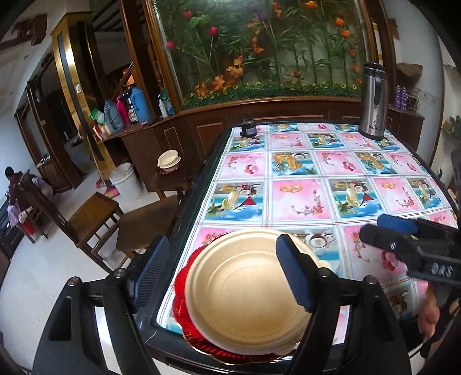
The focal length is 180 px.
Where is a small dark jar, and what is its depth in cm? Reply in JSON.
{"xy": [248, 128], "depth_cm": 64.3}
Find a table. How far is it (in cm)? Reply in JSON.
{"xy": [317, 173], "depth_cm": 41.5}
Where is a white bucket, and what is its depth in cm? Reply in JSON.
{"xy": [127, 182], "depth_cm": 169.9}
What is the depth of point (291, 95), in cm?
119.6
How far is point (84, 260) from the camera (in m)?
1.24
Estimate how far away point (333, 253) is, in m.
0.25
